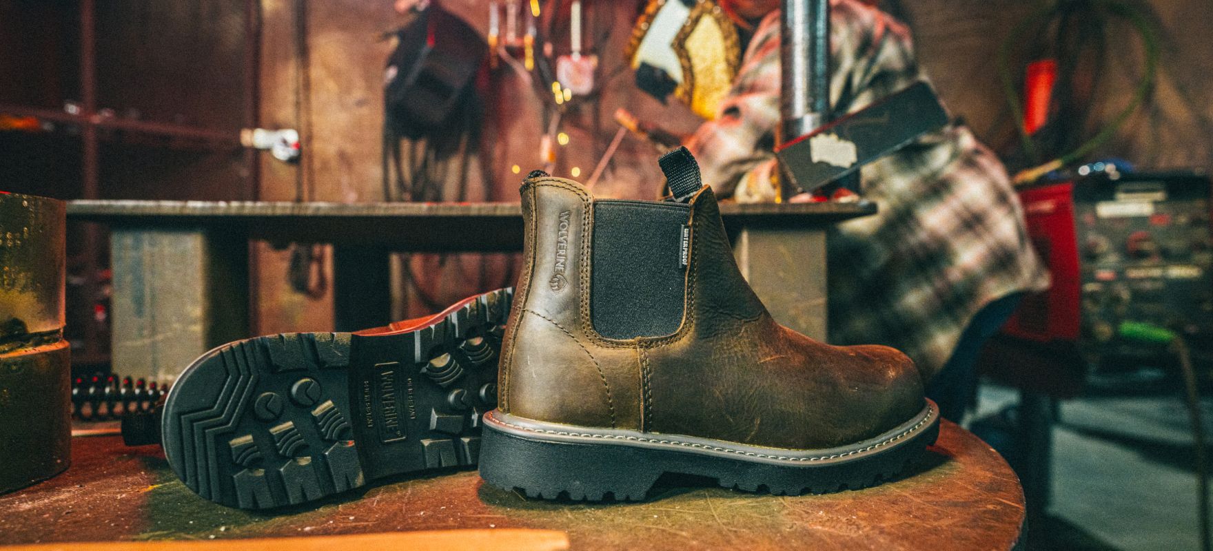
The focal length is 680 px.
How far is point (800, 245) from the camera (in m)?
0.634
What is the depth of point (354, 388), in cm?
47.7
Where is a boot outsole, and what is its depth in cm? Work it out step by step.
Location: (681, 455)
Endpoints: (480, 463), (925, 455)
Size in the image = sqrt((925 - 480)**2 + (463 - 455)**2) = 445 px
Physical size ~ 30.0 cm
Distance = focal length * physical size / size in the image = 680 * 30.0 / 445 = 45.8 cm
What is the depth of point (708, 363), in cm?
46.8
